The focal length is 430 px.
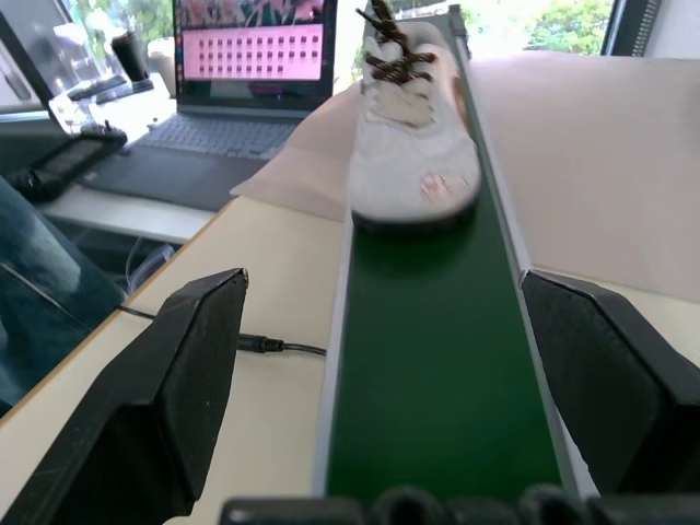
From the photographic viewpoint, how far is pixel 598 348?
0.072 m

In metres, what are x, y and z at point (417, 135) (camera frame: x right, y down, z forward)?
(0.033, -0.061, 0.199)

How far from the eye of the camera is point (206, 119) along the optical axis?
73.7cm

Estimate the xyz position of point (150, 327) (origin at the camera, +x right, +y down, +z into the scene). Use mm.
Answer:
(-33, 10, 72)

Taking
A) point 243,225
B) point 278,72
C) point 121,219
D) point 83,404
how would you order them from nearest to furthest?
point 83,404 → point 243,225 → point 121,219 → point 278,72

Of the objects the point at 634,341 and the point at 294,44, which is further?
the point at 294,44

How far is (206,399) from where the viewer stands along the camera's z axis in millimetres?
75

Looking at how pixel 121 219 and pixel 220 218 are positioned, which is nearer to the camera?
pixel 220 218

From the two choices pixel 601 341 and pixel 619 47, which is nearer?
pixel 601 341

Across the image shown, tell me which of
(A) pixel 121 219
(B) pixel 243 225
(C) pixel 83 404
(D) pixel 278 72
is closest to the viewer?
(C) pixel 83 404

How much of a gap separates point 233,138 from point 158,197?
0.537 ft

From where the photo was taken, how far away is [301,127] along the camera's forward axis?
49.7 cm

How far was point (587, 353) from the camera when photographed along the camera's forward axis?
7.5 centimetres

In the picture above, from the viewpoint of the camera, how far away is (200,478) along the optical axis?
7.1 centimetres

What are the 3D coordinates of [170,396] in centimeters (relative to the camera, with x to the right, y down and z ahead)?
(-2.5, 1.9, 6.2)

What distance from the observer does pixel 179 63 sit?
0.782m

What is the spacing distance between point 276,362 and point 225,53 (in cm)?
64.0

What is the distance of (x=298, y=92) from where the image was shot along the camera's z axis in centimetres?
67.8

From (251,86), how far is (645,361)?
75.2 centimetres

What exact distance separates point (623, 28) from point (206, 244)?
757mm

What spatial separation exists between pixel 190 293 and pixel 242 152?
0.579m

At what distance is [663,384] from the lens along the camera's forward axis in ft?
0.197
